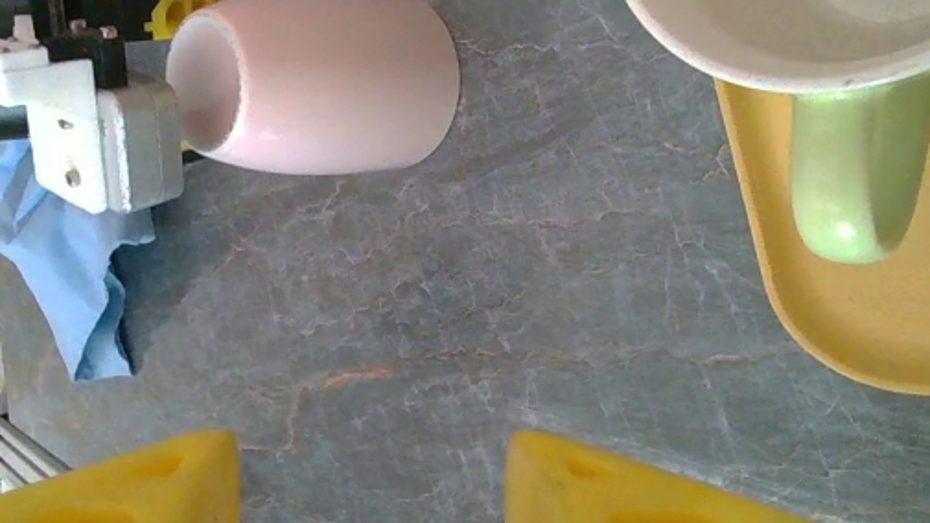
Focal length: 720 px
Where should a robot be, right or left of the mug at column 301, row 80, to push it away from the side edge of the picture it's nearest?
Answer:
left
Suppose the yellow tray at column 877, row 323 gets flicked horizontally so it leaves the picture as soon as possible. Does it go left or right?
Answer:
right
